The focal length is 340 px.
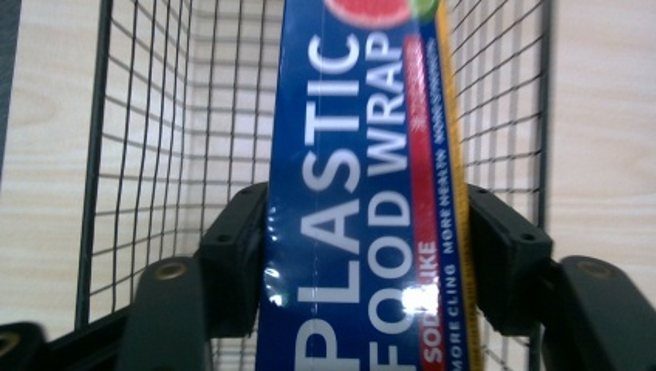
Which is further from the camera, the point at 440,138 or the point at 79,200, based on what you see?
the point at 79,200

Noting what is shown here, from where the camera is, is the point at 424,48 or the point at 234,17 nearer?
the point at 424,48

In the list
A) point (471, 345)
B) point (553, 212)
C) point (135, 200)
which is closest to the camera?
point (471, 345)

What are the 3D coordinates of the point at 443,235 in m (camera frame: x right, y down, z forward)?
(0.025, 0.011, 0.074)

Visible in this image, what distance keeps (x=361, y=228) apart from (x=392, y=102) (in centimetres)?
3.2

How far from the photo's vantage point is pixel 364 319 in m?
0.07

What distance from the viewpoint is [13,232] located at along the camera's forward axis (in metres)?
0.17

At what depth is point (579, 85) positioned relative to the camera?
20.0cm

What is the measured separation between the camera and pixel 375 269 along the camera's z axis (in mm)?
72

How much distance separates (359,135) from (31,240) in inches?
7.65

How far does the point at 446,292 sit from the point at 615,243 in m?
0.20

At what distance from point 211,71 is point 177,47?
0.82 inches

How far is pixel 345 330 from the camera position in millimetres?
68

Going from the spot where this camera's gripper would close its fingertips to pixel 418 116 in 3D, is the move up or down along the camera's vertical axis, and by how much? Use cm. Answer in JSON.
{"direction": "up", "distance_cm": 2.4}

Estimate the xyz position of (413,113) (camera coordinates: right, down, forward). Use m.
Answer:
(0.021, -0.018, 0.082)

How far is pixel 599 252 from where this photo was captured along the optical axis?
7.82 inches

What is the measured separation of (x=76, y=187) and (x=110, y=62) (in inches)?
2.75

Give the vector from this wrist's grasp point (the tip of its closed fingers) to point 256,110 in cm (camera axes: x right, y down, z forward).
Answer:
(-4.9, -4.8, 6.9)

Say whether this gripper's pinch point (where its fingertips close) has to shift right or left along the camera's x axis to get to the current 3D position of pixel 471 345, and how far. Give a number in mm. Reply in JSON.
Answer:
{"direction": "right", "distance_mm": 19}

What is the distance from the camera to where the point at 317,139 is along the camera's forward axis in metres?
0.08

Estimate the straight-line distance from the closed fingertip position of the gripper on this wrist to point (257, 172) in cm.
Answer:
8.5

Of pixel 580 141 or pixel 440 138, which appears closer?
pixel 440 138

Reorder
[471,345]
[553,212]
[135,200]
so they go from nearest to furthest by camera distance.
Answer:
[471,345], [135,200], [553,212]

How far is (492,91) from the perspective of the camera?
19.6cm

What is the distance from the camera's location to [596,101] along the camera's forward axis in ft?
0.66

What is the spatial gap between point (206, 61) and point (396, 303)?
0.17m

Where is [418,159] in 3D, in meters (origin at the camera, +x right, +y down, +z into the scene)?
(0.021, -0.006, 0.079)
